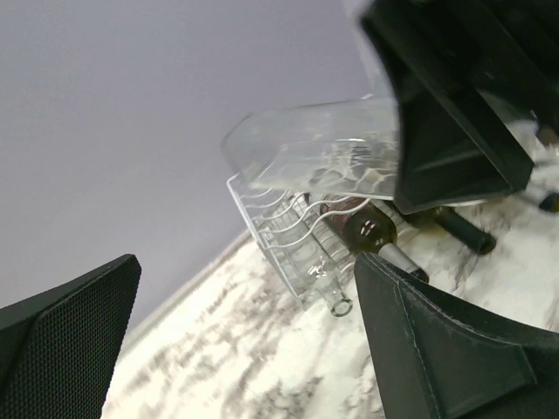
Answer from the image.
Is the dark bottle at (442,217) less than 67 centimetres from the gripper's fingertips? (Y/N) Y
